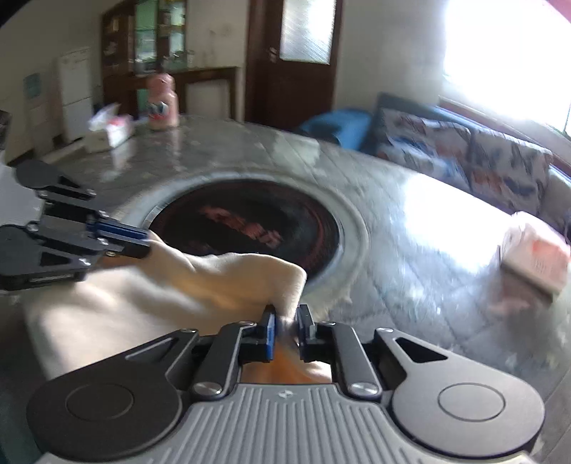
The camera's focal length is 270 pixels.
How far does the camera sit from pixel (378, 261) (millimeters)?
About 265 millimeters
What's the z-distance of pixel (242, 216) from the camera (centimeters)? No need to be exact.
About 32 centimeters
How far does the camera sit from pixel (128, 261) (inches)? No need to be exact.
About 8 inches
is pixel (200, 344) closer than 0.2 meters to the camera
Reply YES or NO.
YES
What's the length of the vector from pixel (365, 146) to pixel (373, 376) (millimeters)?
About 1662 millimeters
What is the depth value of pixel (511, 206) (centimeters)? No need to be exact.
About 118 centimeters
